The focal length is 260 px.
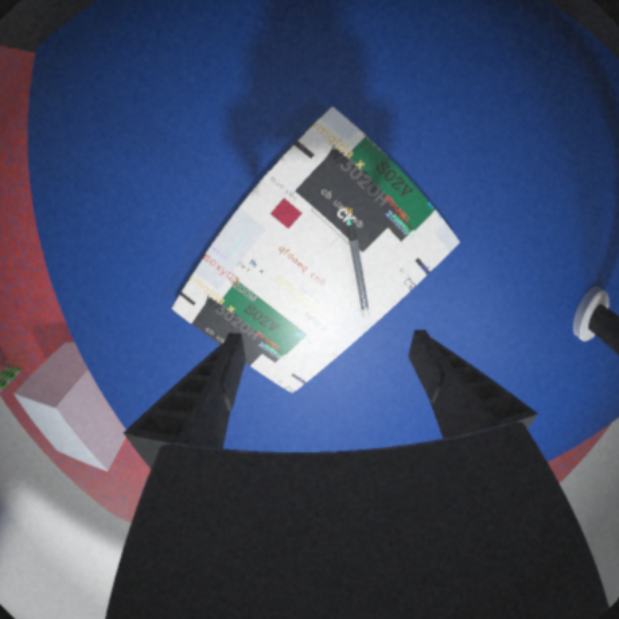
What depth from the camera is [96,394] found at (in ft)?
2.949

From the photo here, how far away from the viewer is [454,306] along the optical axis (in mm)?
254

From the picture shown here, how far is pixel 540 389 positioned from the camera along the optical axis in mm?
324

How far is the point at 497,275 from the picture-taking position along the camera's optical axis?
237 mm

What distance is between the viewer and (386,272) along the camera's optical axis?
0.223 meters

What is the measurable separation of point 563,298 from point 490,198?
20.4cm

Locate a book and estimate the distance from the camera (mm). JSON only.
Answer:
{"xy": [307, 255], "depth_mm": 217}

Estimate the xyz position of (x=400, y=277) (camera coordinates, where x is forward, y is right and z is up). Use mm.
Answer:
(225, 81, 28)

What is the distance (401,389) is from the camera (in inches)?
12.06

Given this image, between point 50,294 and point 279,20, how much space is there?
65.14 inches

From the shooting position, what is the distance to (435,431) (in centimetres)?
35.0

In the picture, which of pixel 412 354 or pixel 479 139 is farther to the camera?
pixel 479 139

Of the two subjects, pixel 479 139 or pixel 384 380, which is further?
pixel 384 380

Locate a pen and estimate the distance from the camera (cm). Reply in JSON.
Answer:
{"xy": [358, 272], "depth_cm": 21.6}

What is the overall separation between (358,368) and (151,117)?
342 mm

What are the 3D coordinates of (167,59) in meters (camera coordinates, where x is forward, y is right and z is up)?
(0.141, -0.133, 0.236)

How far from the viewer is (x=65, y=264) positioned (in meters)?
0.230

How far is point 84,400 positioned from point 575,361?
1.603 m

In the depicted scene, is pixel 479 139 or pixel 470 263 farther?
pixel 470 263
